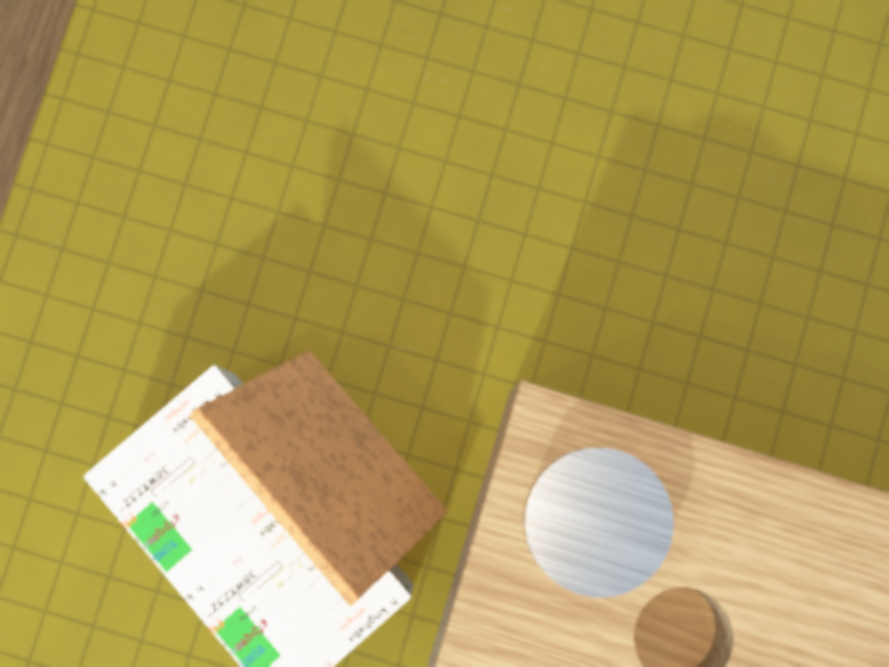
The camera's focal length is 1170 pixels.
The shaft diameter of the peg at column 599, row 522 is 0.052 m.
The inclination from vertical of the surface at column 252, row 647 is 90°.
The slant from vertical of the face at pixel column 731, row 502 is 90°.
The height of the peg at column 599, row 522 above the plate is 0.014 m.
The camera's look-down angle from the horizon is 84°.
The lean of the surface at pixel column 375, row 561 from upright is 30°.
